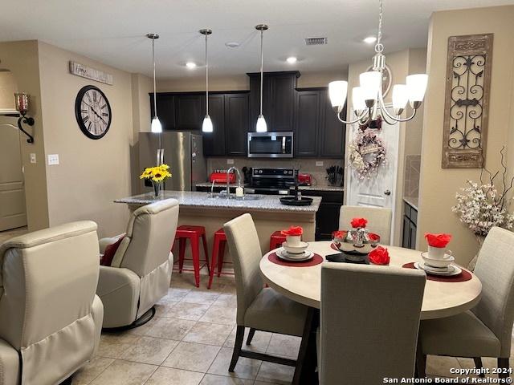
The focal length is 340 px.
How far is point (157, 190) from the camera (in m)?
4.027
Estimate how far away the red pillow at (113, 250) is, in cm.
263.5
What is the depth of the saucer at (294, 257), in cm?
214.5
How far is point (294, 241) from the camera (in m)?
2.172
